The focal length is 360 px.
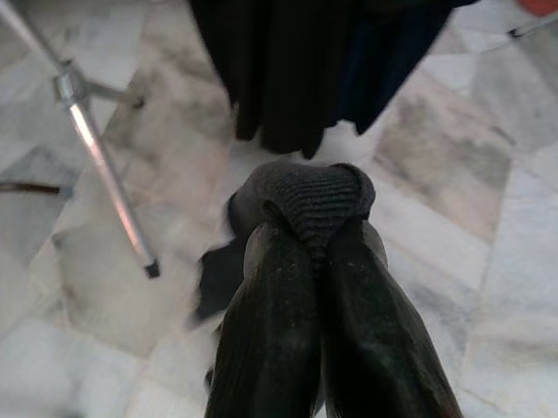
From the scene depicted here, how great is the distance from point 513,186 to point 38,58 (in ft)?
3.157

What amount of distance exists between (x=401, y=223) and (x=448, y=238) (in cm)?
10.8

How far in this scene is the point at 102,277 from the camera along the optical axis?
0.758 metres

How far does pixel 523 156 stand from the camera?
87.7 centimetres

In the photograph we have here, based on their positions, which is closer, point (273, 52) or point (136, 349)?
point (273, 52)

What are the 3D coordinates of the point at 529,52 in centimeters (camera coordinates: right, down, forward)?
(70.8, -44.1, 100.7)

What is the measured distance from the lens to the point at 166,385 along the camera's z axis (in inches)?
26.46

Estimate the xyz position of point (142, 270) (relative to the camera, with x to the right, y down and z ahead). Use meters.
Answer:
(-0.286, 0.130, 0.762)

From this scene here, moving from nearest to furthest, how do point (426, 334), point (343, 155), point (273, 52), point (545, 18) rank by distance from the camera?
point (426, 334) → point (273, 52) → point (343, 155) → point (545, 18)

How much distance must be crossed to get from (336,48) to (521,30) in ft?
2.938

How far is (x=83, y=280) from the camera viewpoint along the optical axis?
75.7cm

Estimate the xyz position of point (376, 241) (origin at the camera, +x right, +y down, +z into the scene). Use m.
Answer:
(0.019, 0.007, 0.072)

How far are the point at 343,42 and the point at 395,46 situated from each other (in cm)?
11.0

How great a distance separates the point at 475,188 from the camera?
843mm

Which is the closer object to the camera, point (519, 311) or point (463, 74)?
point (519, 311)

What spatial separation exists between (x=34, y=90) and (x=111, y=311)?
2.110 feet

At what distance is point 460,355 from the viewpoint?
702 millimetres

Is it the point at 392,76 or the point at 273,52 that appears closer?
the point at 273,52

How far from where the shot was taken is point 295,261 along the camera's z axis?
0.064 meters

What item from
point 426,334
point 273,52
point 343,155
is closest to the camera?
point 426,334

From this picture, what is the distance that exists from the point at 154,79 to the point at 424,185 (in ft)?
2.432

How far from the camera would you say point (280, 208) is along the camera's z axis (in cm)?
8.1

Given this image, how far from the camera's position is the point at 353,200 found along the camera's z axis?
0.078 m
